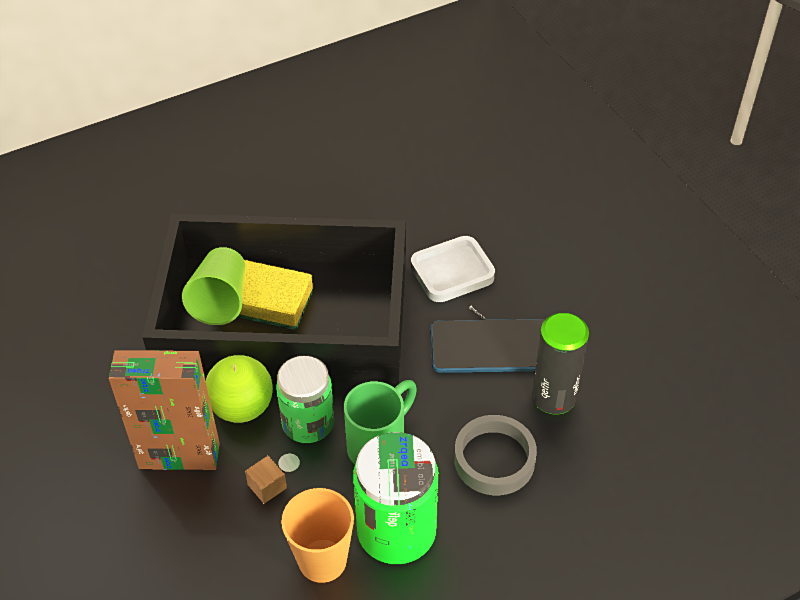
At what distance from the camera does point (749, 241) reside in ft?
8.966

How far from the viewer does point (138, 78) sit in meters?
1.708

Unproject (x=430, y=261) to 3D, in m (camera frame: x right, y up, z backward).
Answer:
(0.040, 0.051, -1.546)

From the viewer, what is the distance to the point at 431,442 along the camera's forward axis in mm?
1371

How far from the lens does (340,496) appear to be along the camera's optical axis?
1224 mm

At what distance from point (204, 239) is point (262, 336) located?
0.686 ft

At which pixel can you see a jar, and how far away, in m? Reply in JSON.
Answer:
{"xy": [305, 399], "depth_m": 1.301}

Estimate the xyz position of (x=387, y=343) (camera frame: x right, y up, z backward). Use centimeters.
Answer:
(-1.5, -5.1, -137.0)

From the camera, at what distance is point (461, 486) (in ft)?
4.376

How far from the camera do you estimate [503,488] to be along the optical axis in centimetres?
131.6

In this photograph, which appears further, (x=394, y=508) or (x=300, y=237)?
(x=300, y=237)

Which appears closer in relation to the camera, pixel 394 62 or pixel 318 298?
pixel 318 298

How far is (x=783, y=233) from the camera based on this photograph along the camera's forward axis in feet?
9.017

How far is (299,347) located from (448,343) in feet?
0.632

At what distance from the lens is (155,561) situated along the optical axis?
127.7cm

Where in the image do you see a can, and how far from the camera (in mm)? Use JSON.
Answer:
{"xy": [559, 362], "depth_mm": 1312}

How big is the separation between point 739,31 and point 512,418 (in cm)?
218.4

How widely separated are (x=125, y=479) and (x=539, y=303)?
0.555 metres

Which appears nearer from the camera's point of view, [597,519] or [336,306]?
[597,519]
